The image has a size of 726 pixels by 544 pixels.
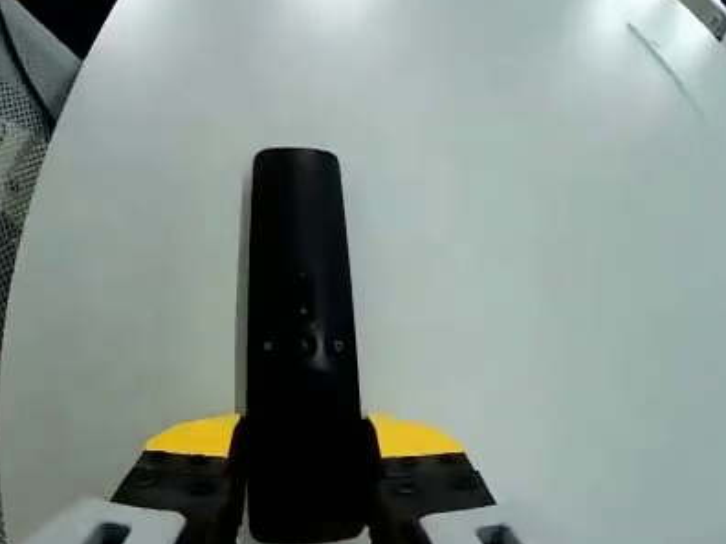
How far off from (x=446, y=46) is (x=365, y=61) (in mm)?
65

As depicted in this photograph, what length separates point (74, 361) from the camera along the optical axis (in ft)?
0.39

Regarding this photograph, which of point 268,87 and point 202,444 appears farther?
point 268,87

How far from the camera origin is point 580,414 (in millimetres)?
140

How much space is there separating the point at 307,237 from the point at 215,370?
6.0 centimetres

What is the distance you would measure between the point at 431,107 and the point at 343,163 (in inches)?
2.66

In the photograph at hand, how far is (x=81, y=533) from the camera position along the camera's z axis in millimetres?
43

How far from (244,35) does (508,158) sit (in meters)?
0.18

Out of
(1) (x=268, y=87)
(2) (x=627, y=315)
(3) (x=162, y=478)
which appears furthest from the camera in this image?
(1) (x=268, y=87)

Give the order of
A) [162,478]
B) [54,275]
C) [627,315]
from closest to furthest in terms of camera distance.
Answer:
[162,478] → [54,275] → [627,315]

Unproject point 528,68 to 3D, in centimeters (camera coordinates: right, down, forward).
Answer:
(12.5, -14.1, 23.2)

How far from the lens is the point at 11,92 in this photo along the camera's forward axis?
0.14 meters

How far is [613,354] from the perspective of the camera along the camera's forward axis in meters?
0.15

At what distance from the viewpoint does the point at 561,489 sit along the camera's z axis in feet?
0.41

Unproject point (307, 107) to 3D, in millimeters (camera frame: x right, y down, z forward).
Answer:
(-28, -87, 188)

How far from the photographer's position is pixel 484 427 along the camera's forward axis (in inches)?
5.33

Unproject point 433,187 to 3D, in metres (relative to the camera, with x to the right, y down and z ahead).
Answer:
(0.034, -0.039, 0.176)

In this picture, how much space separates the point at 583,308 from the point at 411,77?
159 millimetres

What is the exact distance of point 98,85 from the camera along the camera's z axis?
0.18 m

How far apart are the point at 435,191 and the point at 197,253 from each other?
0.11 m

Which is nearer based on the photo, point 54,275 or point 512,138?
point 54,275

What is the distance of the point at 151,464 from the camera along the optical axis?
7.3 centimetres

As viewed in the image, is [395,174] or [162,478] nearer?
[162,478]
